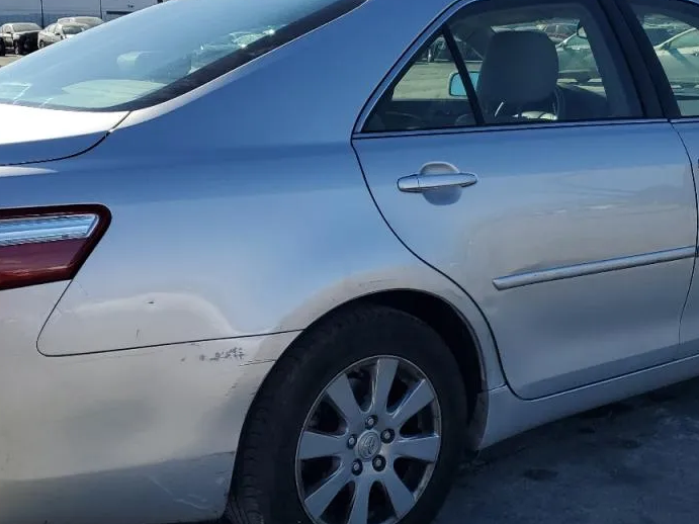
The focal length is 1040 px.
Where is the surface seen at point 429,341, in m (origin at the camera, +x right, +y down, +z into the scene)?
(0.22, 0.22, 2.81)

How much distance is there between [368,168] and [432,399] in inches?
26.6

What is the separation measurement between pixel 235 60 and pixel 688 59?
1859 mm

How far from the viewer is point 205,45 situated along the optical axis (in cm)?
293

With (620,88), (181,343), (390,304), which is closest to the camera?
(181,343)

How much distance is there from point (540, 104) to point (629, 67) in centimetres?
44

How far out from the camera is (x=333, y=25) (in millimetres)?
2843

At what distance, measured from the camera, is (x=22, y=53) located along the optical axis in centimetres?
4337

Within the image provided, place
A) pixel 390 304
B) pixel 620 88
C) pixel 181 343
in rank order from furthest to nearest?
pixel 620 88, pixel 390 304, pixel 181 343

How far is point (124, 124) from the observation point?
8.05ft

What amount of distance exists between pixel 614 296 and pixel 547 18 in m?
0.91

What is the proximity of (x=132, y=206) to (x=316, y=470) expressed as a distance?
87 cm

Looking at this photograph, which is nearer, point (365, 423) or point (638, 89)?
point (365, 423)

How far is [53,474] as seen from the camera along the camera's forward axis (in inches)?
91.2

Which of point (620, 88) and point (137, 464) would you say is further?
point (620, 88)

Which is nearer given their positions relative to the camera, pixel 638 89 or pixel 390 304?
pixel 390 304

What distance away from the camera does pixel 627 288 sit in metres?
3.27

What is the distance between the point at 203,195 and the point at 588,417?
220cm

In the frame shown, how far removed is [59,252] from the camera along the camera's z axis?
2.23 metres

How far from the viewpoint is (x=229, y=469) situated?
251 cm

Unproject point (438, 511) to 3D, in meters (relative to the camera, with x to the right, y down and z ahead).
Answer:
(0.26, 0.74, 3.05)

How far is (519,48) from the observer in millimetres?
3230

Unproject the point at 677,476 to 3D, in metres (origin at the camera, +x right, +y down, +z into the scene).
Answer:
(1.10, 0.72, 3.46)
